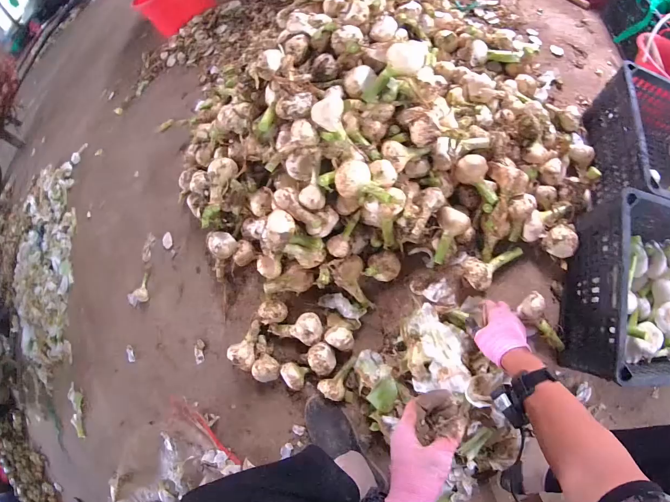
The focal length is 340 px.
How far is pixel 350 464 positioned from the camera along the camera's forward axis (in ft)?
1.628

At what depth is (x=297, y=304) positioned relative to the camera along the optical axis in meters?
0.663

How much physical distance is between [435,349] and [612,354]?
28.8 cm

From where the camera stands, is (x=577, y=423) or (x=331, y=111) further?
(x=331, y=111)

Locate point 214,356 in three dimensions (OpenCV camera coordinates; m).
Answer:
(-0.282, 0.225, 0.693)

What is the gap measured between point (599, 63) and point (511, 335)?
841 mm

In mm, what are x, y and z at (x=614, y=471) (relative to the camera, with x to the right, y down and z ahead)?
(246, 216, 180)

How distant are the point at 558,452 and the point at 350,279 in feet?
1.425

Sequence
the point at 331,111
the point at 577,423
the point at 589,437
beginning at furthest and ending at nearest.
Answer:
the point at 331,111, the point at 577,423, the point at 589,437

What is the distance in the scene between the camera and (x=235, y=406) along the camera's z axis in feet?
2.108

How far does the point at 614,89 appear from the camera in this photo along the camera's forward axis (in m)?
0.438

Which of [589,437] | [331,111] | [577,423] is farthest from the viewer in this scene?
[331,111]

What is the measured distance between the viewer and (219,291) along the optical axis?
70.7 cm

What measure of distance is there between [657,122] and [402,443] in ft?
2.836

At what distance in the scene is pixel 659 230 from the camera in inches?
16.71

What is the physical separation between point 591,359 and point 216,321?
73.3cm

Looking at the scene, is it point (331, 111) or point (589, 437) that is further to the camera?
point (331, 111)

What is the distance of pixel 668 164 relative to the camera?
0.493 meters

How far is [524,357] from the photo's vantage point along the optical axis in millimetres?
383

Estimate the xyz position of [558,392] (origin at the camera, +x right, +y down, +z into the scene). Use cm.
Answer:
(25.3, 17.0, 30.2)

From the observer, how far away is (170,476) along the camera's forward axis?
63.5 cm

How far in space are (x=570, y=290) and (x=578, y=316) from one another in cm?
6.3
